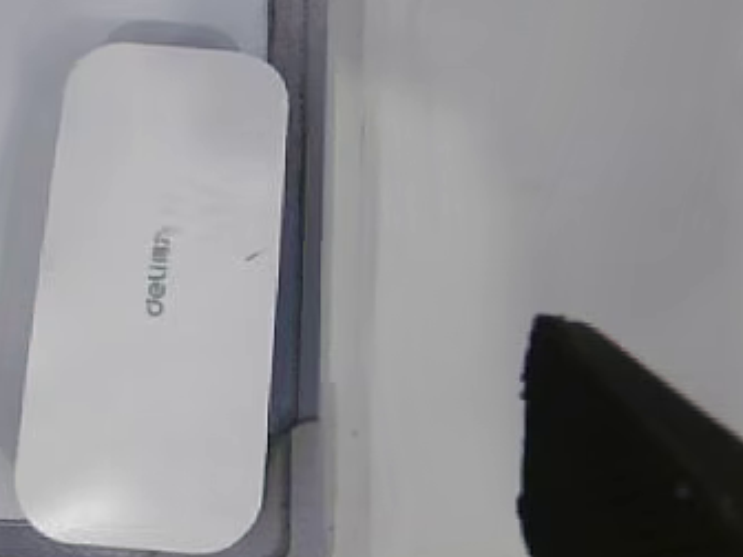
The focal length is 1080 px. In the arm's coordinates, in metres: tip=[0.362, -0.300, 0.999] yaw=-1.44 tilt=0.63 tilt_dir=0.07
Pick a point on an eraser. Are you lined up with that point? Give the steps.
Eraser: pixel (151, 295)
Going straight down, the gripper lands at: (189, 391)
Offset right in the image ≈ -0.010 m
Offset up in the image ≈ 0.024 m
Image right, in the arm's axes = (cos(yaw), sin(yaw)) = (cos(-1.44), sin(-1.44)) = (0.130, -0.991)
Image up, in the arm's axes = (-sin(yaw), cos(yaw)) = (0.991, 0.130)
Move = offset right · image right + offset up · image up = -0.010 · (0.130, -0.991) + 0.024 · (0.991, 0.130) = (0.022, 0.013) m
Target = tip + move = (0.362, -0.300) + (0.022, 0.013) = (0.384, -0.287) m
Length of the move = √(0.022² + 0.013²) = 0.026 m
Lined up (within 0.02 m)? 0.026 ≥ 0.02, so no
